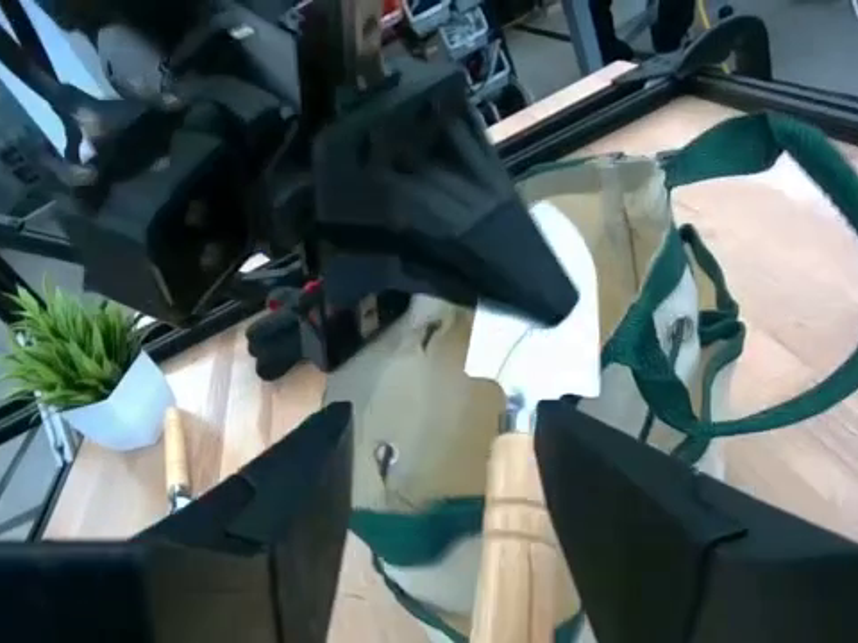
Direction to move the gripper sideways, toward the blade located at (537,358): right.
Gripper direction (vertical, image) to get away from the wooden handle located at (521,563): up.
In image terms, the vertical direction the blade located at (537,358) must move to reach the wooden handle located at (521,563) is down.
